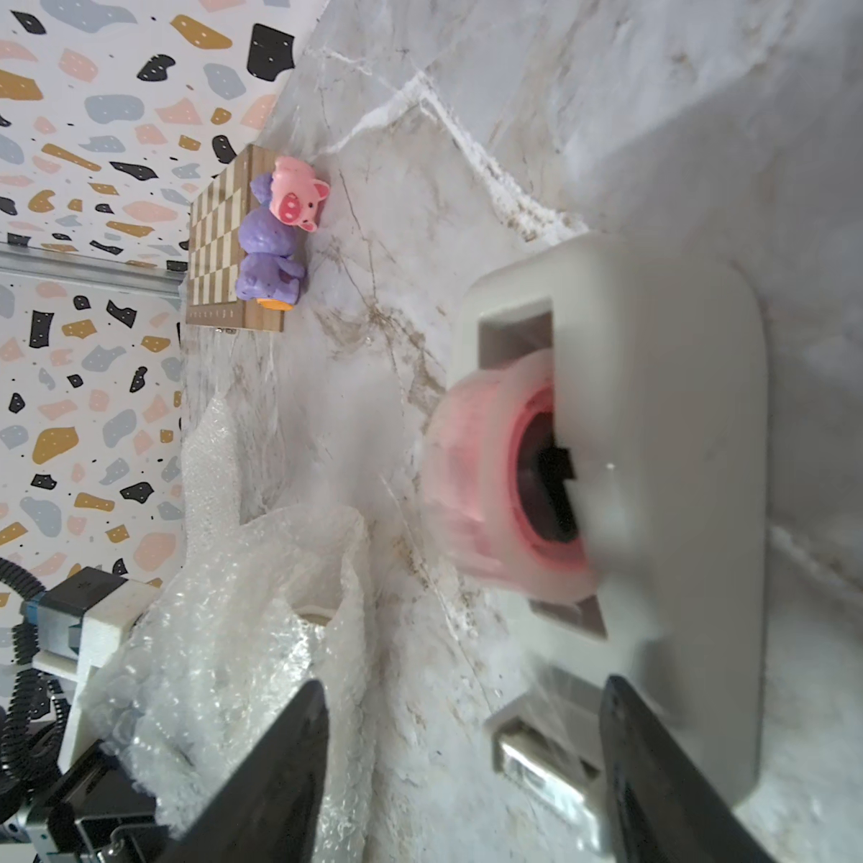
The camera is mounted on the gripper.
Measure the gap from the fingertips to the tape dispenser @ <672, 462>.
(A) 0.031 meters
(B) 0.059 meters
B
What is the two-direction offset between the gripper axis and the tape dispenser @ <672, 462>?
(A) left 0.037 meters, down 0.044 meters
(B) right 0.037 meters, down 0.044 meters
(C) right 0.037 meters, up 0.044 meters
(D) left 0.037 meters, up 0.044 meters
C
